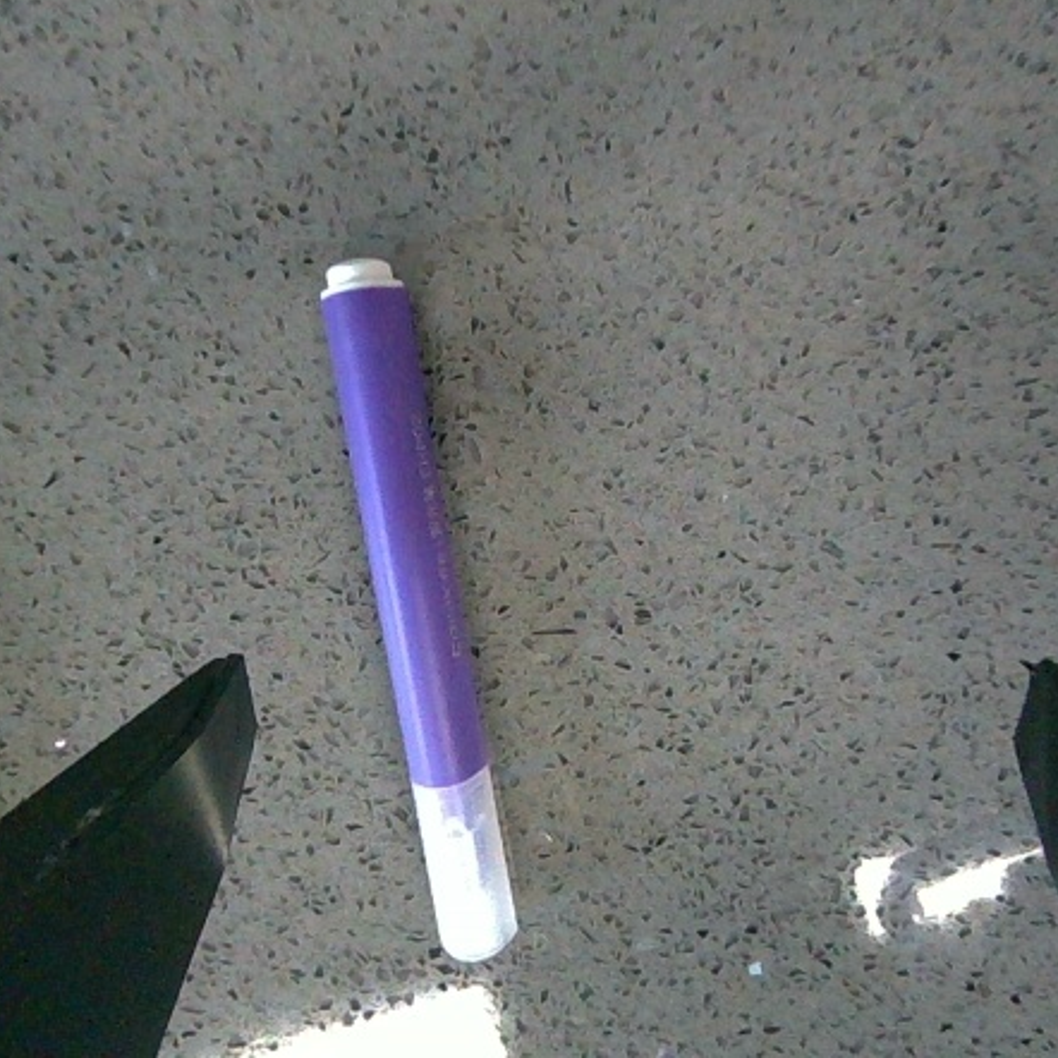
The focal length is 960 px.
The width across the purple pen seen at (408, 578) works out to 15 millimeters.
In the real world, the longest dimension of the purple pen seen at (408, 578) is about 129 millimeters.
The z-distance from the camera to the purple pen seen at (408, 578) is 171 millimeters.
